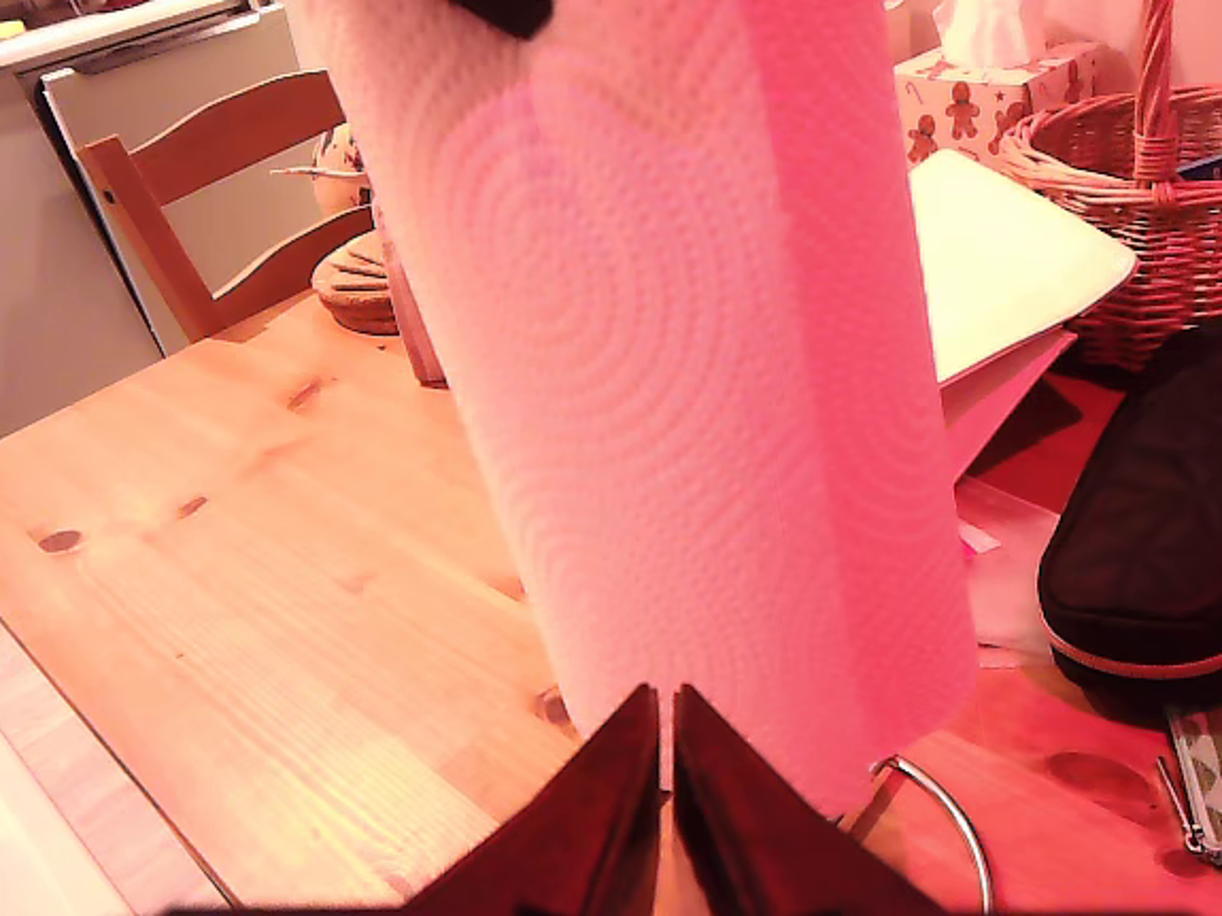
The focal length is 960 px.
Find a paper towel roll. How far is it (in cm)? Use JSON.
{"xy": [647, 200], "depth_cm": 16.1}
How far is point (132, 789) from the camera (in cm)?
43.6
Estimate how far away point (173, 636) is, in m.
0.519
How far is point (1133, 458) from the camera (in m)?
0.421
